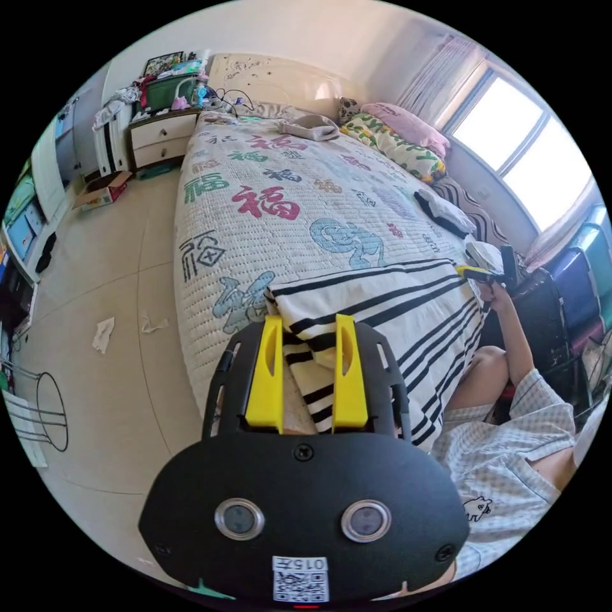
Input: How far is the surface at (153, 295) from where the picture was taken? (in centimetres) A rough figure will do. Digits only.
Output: 60
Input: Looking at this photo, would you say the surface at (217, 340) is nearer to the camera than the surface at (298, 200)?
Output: Yes.
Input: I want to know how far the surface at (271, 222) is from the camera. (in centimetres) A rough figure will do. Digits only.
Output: 27
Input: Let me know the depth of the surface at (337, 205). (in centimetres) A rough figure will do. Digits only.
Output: 37
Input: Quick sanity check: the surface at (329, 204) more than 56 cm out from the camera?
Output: No.
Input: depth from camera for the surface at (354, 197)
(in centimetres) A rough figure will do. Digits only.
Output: 41
